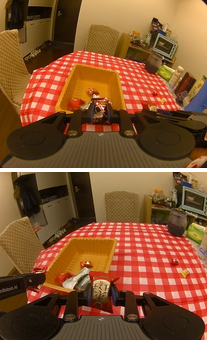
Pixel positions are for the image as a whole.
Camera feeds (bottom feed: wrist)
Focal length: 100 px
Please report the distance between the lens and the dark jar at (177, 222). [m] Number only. 0.499
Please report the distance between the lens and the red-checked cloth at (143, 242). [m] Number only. 0.519
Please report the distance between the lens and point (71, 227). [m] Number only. 2.858
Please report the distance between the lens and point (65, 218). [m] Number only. 2.792
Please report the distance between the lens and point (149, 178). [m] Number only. 1.038
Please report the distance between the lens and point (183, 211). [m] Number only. 0.475
